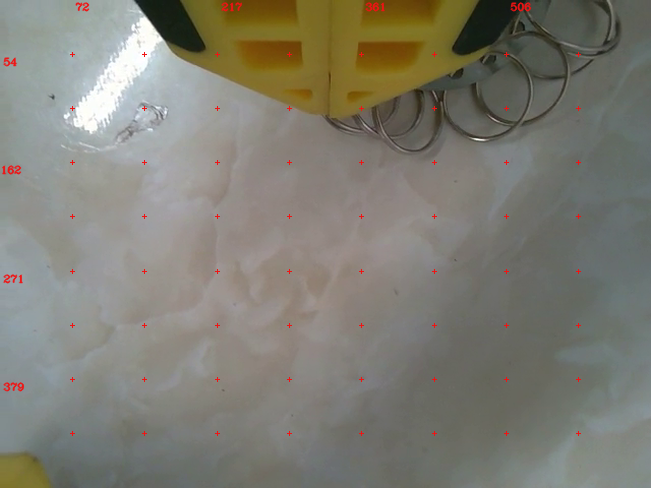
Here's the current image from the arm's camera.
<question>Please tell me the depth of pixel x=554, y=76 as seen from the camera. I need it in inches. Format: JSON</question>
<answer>{"answer_in": 4.3}</answer>
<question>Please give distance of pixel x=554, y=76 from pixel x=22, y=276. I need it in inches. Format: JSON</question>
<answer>{"answer_in": 6.5}</answer>
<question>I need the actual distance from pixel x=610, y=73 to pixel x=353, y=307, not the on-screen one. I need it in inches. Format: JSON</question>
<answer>{"answer_in": 3.8}</answer>
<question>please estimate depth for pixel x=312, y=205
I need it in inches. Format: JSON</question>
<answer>{"answer_in": 4.6}</answer>
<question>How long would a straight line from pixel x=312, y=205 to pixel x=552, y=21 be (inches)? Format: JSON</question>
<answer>{"answer_in": 3.2}</answer>
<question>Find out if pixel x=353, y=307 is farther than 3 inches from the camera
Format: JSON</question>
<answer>{"answer": true}</answer>
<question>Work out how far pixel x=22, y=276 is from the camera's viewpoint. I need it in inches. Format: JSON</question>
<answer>{"answer_in": 4.8}</answer>
